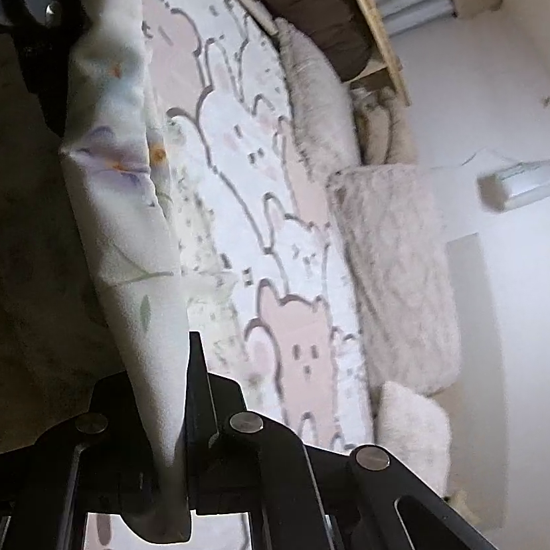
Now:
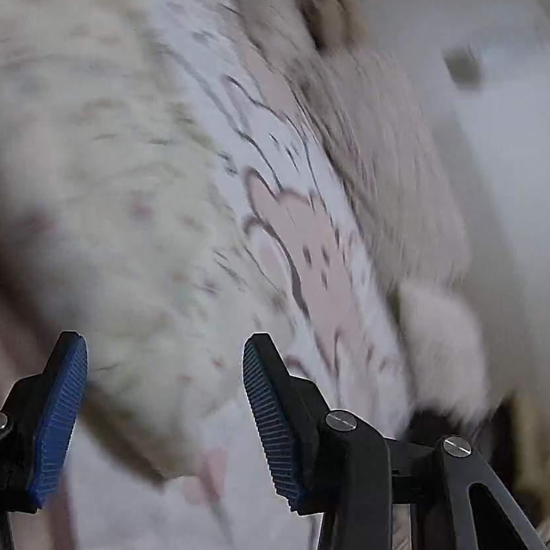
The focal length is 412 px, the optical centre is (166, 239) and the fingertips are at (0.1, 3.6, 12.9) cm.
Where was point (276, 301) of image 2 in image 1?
[252, 380]
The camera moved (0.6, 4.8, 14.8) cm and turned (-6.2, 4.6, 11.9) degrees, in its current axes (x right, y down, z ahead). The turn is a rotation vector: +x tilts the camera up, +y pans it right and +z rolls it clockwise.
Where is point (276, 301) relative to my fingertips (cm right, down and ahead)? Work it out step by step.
In image 1: (252, 380)
Lens distortion: too large to triangulate
Depth by eye ≈ 34.1 cm
Right of the camera ≈ 9.4 cm
Down from the camera ≈ 5.3 cm
Offset = (right, down, depth) - fingertips = (9.4, 5.3, 34.1) - (0.1, 3.6, 12.9) = (9.3, 1.7, 21.2) cm
Between the fingers? no
